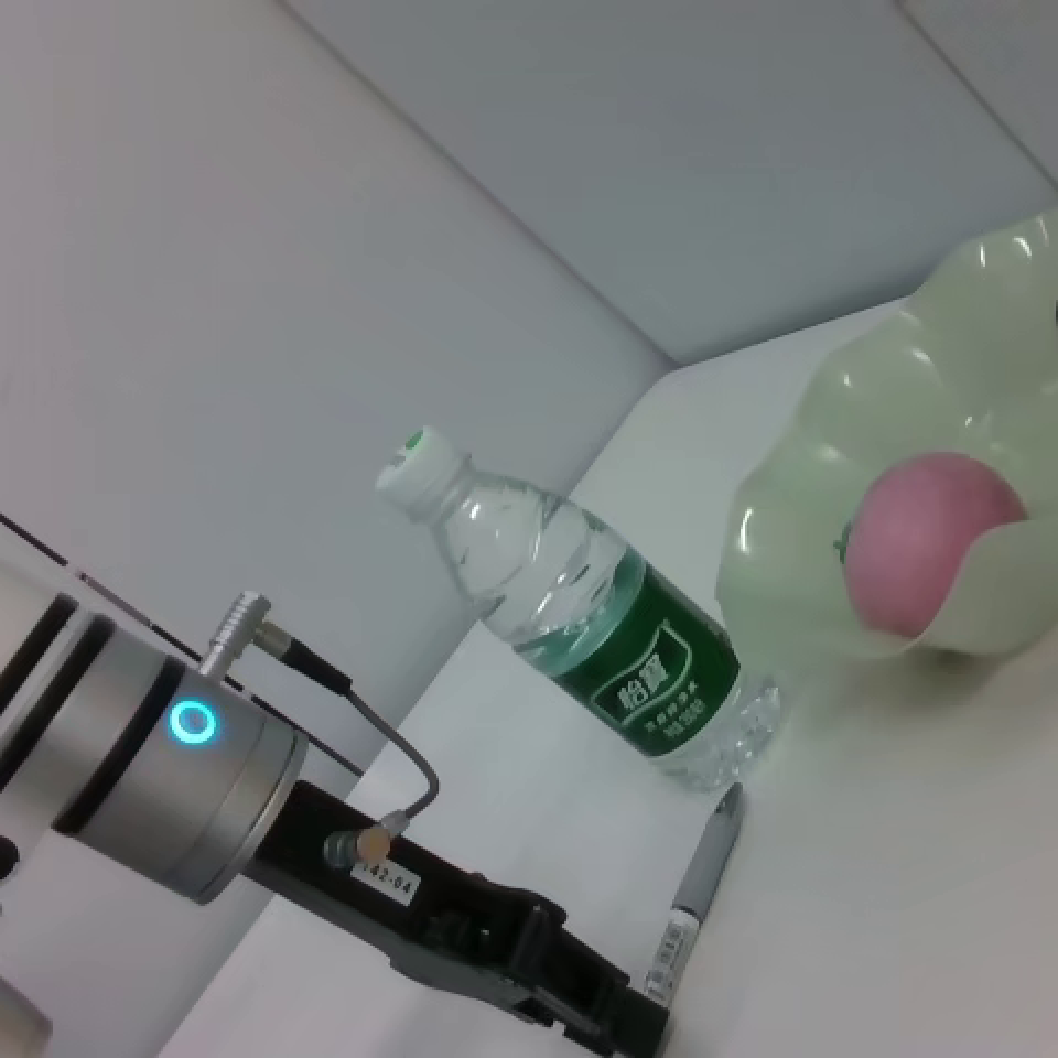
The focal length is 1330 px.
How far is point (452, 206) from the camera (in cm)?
92.4
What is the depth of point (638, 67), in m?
0.719
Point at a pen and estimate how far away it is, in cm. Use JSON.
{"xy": [693, 902], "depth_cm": 47.1}
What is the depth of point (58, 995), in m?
0.814
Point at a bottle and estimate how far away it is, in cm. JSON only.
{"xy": [552, 578], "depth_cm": 48.7}
